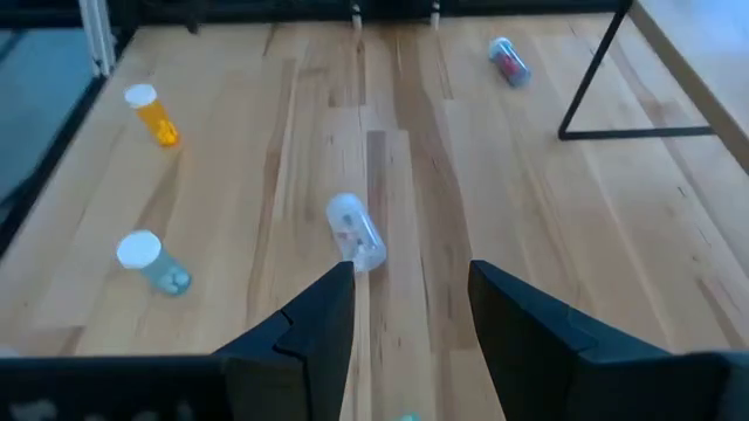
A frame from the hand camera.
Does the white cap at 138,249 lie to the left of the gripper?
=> Yes
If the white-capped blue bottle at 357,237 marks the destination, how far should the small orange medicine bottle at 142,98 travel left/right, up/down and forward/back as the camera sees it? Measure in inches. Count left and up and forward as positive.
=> -8.0, -5.0, -1.5
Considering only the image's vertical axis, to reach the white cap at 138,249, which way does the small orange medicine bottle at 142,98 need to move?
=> down
